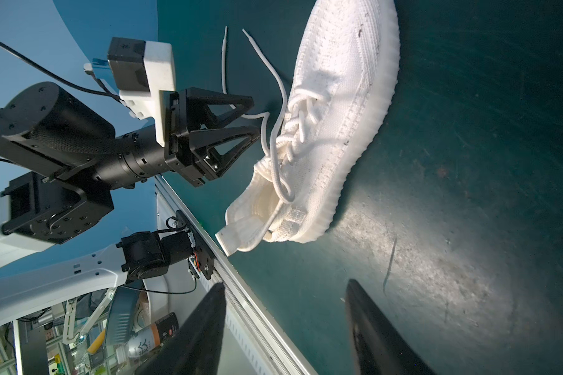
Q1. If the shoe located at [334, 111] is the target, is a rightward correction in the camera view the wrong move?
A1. no

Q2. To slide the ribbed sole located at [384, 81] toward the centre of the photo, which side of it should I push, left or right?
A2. right

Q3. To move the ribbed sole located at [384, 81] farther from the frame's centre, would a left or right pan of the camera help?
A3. left

